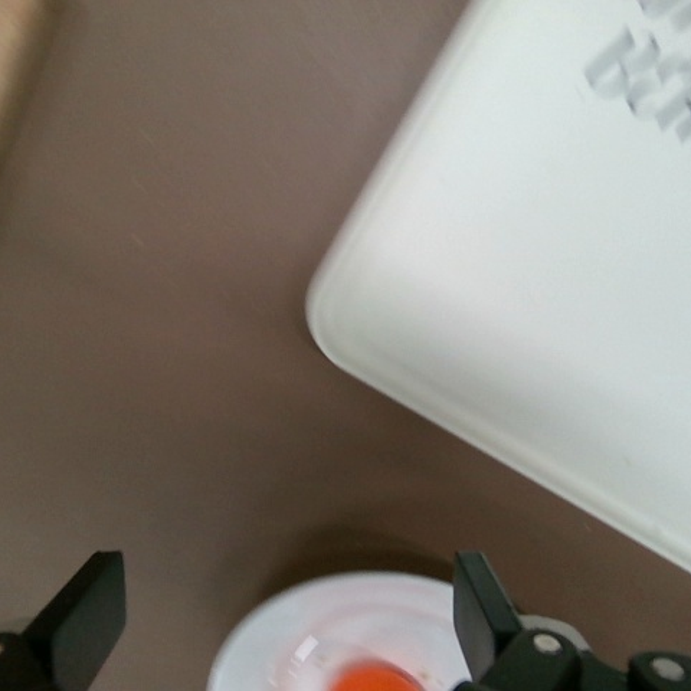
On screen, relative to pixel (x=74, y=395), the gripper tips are lower.
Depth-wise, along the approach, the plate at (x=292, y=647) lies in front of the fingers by 18.3 centimeters.
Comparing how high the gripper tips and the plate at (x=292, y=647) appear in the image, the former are higher.
